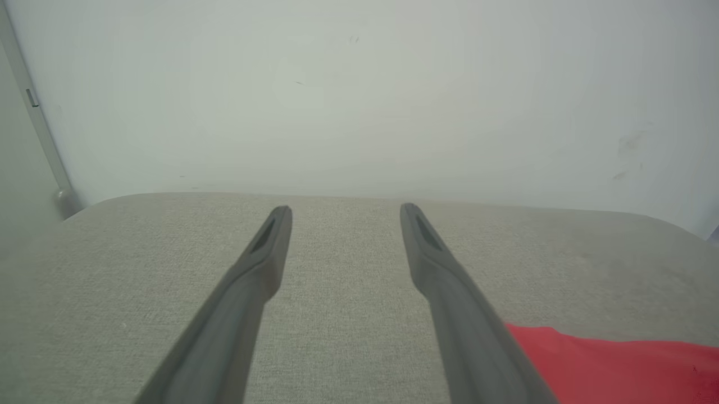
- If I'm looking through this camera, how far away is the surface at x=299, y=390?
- approx. 19.2 cm
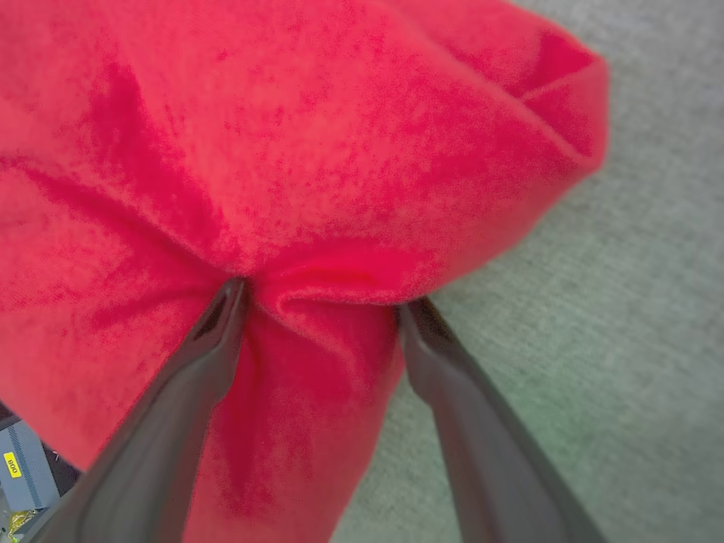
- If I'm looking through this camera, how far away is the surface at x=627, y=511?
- approx. 9.7 cm
